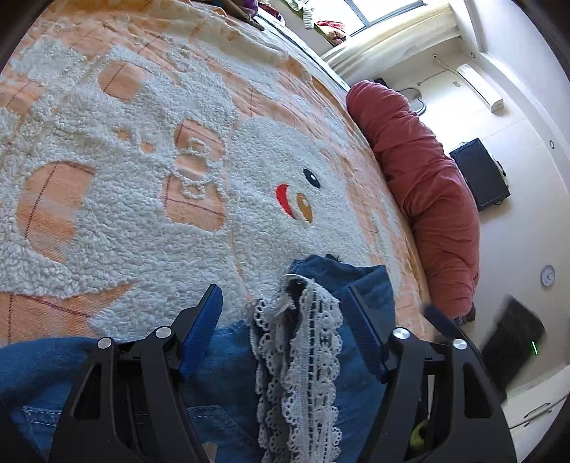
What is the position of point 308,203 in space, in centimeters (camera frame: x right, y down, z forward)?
(2.8, -3.5, 23.9)

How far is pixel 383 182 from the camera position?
654 millimetres

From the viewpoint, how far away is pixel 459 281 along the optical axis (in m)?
0.598

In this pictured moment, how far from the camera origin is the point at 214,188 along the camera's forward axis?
0.152 metres

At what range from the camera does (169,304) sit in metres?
0.098

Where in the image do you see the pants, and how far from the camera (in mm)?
(314, 360), 90 mm

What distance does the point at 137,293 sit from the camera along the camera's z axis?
88mm

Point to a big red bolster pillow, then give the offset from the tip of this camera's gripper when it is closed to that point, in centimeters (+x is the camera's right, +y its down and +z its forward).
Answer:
(424,192), offset (49.6, -18.3, 51.1)

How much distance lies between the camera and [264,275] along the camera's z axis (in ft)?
0.509

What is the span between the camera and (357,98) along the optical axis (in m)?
0.713

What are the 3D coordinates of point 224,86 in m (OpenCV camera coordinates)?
(-0.071, -0.181, 0.214)

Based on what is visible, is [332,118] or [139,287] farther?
[332,118]

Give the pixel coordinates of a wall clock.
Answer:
(548, 275)

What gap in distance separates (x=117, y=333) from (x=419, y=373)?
0.391 feet

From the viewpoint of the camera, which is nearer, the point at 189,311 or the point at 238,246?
the point at 189,311

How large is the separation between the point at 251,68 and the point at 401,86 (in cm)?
340.7

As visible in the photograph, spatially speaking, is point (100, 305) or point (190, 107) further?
point (190, 107)

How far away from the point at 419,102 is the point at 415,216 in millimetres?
2769

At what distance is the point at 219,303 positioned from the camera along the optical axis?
10.3cm

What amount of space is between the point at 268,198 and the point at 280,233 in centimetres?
3.4
